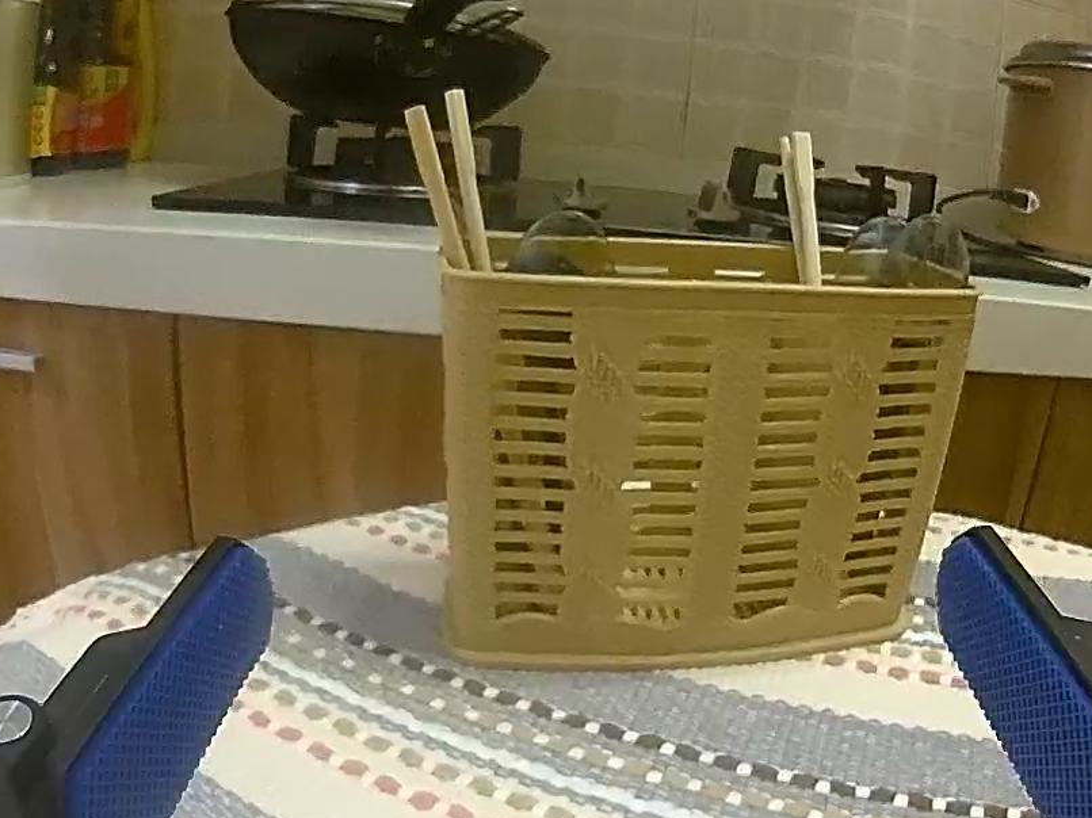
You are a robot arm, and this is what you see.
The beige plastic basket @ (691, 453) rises fourteen centimetres from the table.
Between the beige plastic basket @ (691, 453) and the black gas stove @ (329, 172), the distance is fifty-six centimetres.
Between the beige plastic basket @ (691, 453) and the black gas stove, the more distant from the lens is the black gas stove.
